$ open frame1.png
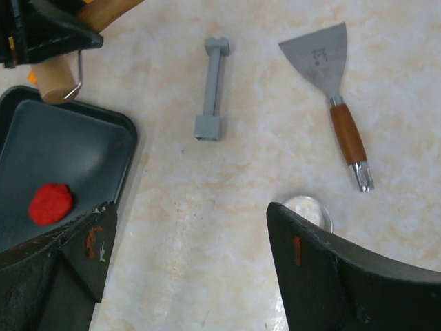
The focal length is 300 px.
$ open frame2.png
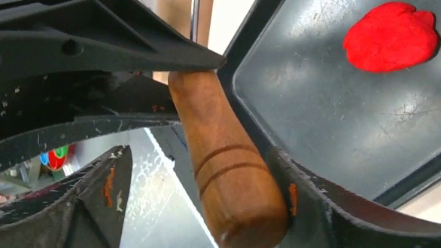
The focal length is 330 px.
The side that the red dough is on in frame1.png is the left.
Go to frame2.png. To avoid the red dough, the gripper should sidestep left.
